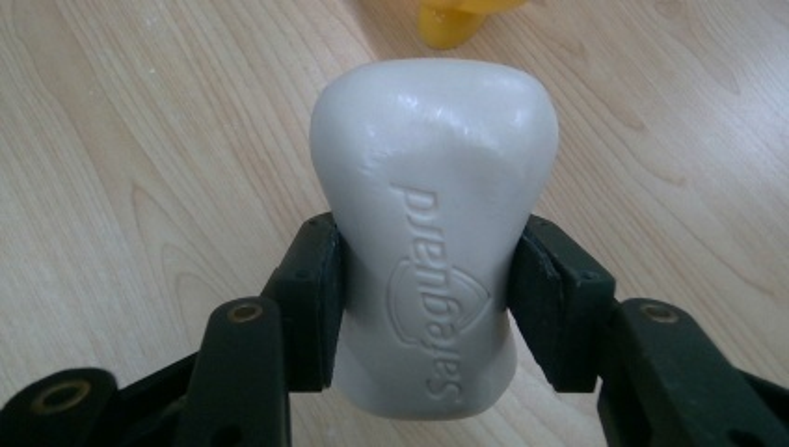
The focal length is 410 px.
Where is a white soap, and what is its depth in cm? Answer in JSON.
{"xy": [434, 131], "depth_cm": 7.3}
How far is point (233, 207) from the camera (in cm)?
18.4
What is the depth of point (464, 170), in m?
0.074
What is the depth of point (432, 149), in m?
0.073
